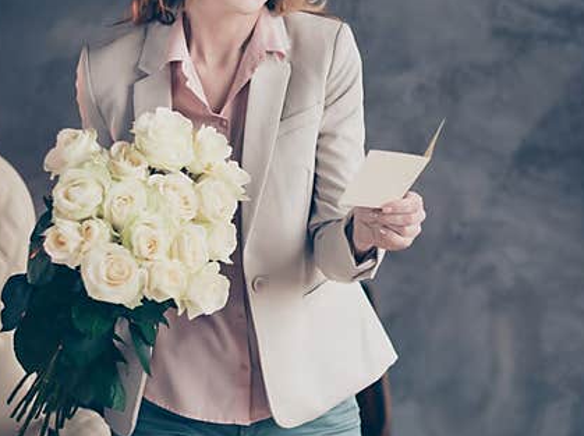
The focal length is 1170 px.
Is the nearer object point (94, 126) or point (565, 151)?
point (94, 126)

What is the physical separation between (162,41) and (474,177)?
1600mm

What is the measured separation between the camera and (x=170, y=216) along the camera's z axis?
4.32ft

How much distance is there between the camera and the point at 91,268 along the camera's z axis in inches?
50.3

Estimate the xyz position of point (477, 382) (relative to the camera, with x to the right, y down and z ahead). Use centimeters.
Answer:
(53, 47, 333)

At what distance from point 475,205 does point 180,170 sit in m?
2.02

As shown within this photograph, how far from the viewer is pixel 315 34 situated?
6.26ft

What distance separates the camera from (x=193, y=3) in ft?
6.31

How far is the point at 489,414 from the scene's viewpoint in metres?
3.34

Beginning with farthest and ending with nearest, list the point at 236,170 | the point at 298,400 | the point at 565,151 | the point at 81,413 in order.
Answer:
1. the point at 565,151
2. the point at 81,413
3. the point at 298,400
4. the point at 236,170

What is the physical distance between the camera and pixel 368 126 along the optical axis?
3.34 metres

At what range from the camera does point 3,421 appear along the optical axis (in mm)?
2627

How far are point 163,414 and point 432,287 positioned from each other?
1683mm

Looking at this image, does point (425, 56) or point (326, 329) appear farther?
point (425, 56)

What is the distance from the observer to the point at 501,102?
129 inches

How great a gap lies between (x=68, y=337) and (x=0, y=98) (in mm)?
2224

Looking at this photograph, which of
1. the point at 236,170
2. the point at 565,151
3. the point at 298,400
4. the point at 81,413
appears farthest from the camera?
the point at 565,151

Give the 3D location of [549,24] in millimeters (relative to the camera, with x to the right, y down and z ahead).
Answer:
(719, -540, 3235)

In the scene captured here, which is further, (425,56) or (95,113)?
(425,56)

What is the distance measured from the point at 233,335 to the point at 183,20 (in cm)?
53

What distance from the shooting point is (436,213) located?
10.8 ft

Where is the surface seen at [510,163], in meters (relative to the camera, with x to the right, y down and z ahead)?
(0.62, -0.15, 3.27)

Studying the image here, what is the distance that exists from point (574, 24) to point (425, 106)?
47 centimetres
